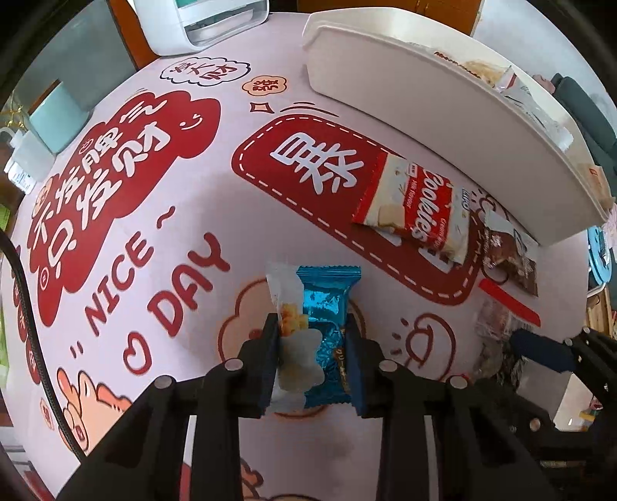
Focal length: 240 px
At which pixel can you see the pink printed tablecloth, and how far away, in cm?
(154, 215), 15.8 cm
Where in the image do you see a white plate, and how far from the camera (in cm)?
I don't see a white plate.
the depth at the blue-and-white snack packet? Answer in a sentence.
The blue-and-white snack packet sits 11.2 cm from the camera.
